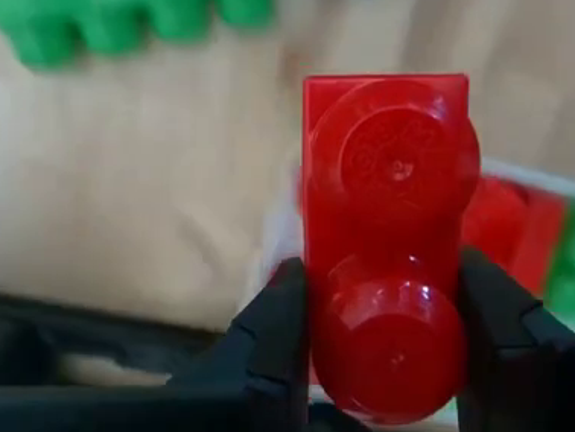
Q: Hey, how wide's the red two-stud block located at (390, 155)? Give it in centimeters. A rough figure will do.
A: 3
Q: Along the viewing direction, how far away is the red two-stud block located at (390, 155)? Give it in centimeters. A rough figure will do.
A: 8
